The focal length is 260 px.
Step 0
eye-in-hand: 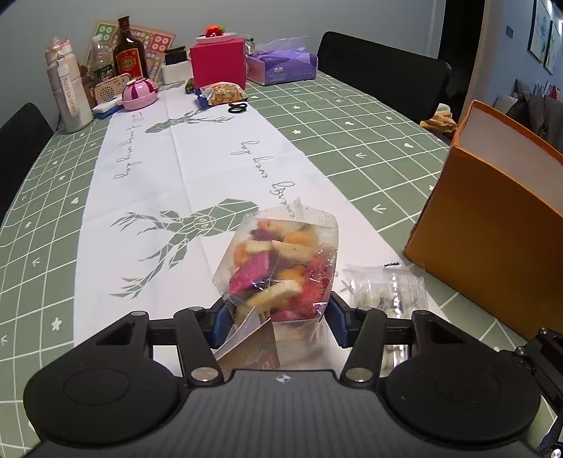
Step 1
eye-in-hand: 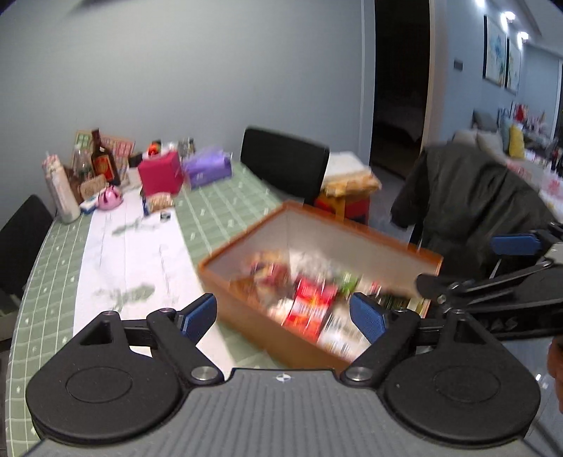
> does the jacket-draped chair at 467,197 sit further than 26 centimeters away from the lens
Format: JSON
{"value": true}
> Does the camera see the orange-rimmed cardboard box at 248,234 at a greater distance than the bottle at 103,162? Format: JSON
{"value": false}
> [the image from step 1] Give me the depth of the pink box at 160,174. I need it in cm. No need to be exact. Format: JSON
{"value_cm": 74}
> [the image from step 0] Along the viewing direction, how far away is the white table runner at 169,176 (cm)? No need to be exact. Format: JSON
{"value_cm": 30}
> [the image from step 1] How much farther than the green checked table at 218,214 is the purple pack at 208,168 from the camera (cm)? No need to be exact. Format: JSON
{"value_cm": 12}
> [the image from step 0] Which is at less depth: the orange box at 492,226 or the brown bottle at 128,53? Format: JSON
{"value": "orange box"}
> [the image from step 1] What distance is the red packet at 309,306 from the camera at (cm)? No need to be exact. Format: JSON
{"value_cm": 39}
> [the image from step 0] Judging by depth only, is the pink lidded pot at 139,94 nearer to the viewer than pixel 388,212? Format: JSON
{"value": false}
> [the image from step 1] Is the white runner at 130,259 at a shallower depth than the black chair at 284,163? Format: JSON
{"value": true}
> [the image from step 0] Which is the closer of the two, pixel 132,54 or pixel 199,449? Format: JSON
{"value": "pixel 199,449"}
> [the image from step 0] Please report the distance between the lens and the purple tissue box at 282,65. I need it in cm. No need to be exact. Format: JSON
{"value_cm": 52}
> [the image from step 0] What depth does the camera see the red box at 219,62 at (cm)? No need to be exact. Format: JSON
{"value_cm": 47}
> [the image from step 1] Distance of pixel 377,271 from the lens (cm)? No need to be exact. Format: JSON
{"value_cm": 43}
